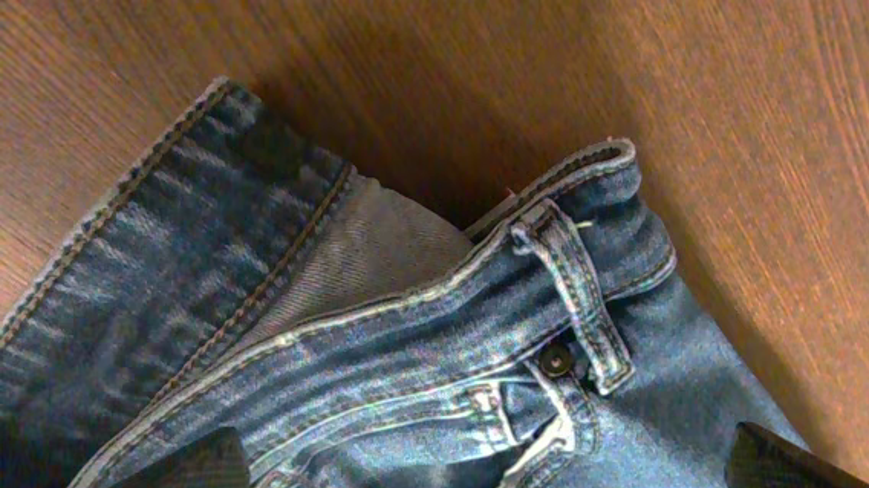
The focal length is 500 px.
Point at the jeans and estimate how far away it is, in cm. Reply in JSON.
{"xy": [484, 390], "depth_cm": 14.3}
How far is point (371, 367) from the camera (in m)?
0.126
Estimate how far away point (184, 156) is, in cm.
12.9
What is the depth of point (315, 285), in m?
0.132
